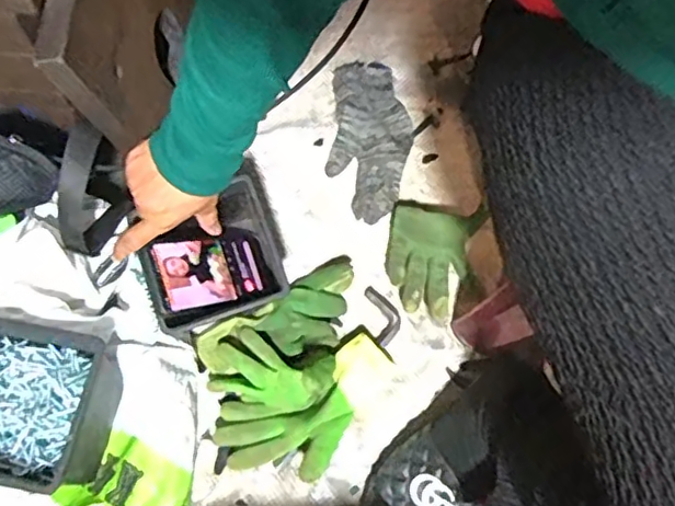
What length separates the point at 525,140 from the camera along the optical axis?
371 millimetres

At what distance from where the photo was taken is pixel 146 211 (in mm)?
577

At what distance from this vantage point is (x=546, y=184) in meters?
0.356

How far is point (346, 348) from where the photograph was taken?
0.706 m

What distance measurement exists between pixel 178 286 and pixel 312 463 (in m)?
0.219

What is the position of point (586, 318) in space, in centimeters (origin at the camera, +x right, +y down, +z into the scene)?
(12.3, 3.2, 33.4)

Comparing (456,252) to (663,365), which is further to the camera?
(456,252)

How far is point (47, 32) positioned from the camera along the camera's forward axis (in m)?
0.476

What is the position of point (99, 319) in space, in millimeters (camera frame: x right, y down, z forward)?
(-219, 61, 595)

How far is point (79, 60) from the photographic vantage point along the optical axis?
491 mm

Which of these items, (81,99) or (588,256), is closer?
(588,256)

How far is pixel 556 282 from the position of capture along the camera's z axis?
1.158 ft

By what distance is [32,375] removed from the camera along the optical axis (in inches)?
22.31

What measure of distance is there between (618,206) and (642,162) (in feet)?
0.076

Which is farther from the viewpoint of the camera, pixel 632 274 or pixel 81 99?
pixel 81 99

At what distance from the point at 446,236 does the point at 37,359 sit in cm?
43.8

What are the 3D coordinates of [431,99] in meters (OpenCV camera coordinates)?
(0.116, -0.191, 0.826)

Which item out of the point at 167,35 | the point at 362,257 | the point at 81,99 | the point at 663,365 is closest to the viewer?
the point at 663,365

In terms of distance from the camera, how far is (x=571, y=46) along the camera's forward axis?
1.177 ft

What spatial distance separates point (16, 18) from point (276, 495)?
1.673 feet

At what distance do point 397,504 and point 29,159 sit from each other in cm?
47.5

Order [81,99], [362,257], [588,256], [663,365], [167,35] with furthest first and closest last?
1. [362,257]
2. [167,35]
3. [81,99]
4. [588,256]
5. [663,365]

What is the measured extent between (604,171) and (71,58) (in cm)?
37.5
